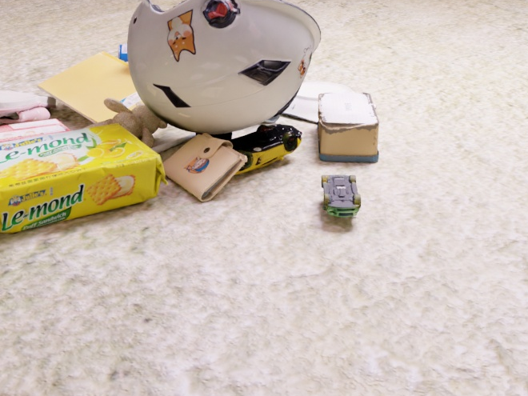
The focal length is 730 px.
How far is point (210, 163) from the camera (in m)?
0.946
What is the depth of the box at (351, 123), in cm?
109.0
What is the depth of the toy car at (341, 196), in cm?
86.9
